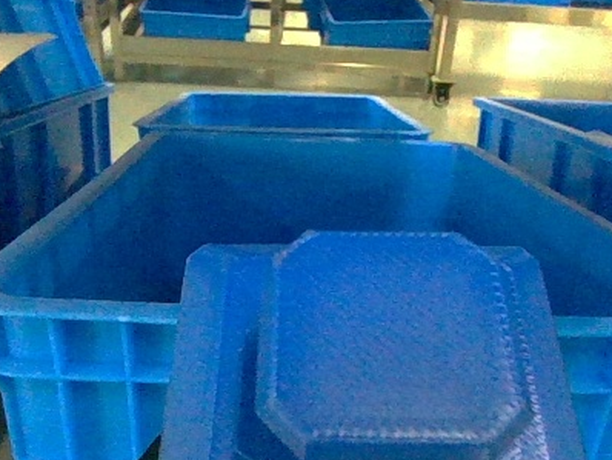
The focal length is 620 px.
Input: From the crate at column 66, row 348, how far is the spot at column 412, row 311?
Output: 190 mm
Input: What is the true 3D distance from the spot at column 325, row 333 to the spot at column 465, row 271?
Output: 18 mm
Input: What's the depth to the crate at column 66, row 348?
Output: 223 mm
